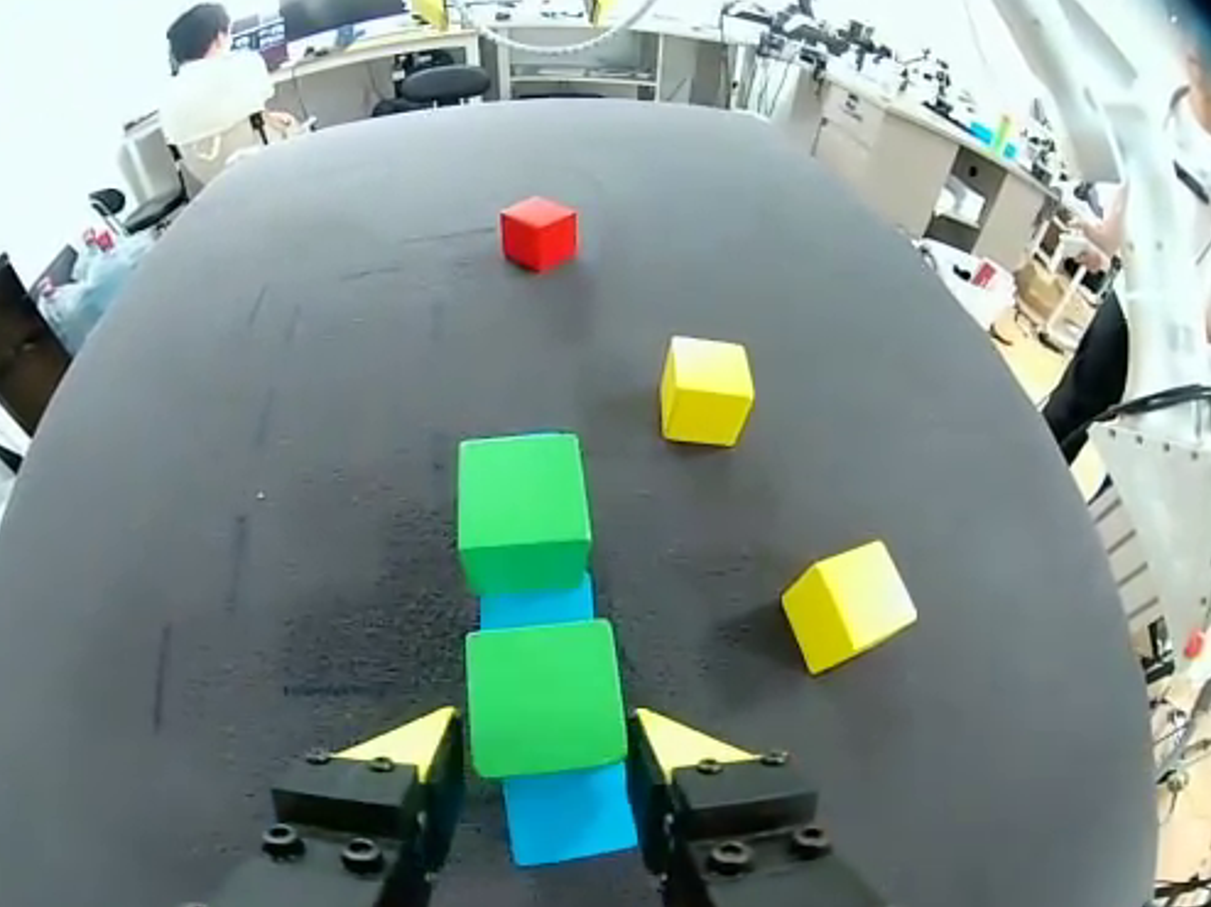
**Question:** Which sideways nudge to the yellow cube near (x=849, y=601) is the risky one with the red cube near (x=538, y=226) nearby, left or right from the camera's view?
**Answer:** left

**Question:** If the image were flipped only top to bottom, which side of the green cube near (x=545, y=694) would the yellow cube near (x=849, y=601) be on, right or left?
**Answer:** right

